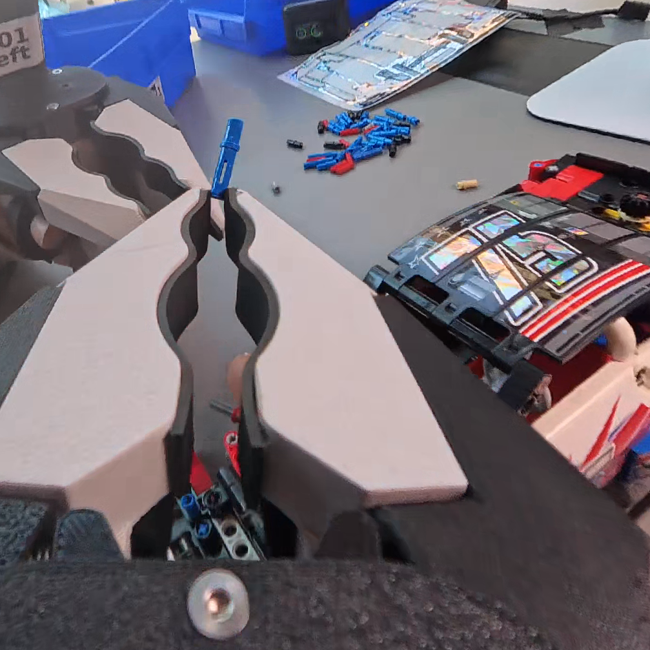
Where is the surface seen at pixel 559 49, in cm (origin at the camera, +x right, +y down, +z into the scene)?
(21.3, -26.2, 50.1)

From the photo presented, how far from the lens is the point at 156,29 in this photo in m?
0.473

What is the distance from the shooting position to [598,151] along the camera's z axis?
373mm

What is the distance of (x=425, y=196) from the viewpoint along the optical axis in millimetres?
361

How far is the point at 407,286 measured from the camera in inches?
8.16

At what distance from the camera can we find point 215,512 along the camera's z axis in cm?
19.8

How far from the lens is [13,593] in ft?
0.164

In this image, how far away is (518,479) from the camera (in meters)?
0.075

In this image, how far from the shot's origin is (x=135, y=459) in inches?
2.65

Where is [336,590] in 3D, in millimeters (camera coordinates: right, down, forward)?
(0, 25, 57)

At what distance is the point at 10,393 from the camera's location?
0.070 metres
